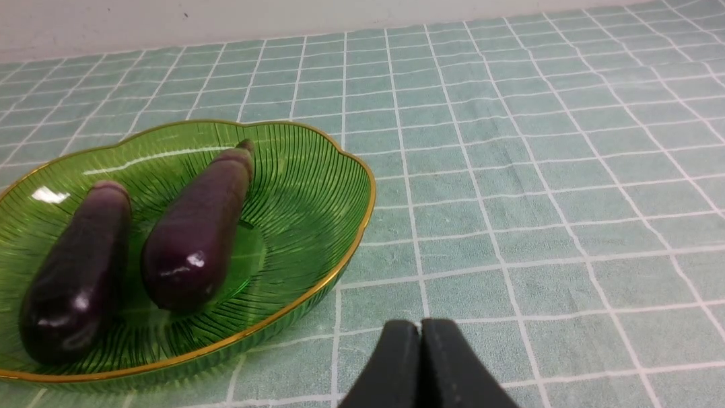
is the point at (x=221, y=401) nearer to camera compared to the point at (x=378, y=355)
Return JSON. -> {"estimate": false}
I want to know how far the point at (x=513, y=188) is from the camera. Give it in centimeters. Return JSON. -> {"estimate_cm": 42.5}
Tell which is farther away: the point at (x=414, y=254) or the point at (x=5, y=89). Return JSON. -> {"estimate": "point at (x=5, y=89)"}
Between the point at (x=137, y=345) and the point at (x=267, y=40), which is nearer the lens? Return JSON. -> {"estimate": "point at (x=137, y=345)"}
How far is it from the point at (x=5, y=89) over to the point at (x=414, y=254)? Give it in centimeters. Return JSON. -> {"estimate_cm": 55.5}
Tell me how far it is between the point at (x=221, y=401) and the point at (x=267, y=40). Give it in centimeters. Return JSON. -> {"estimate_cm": 56.2}
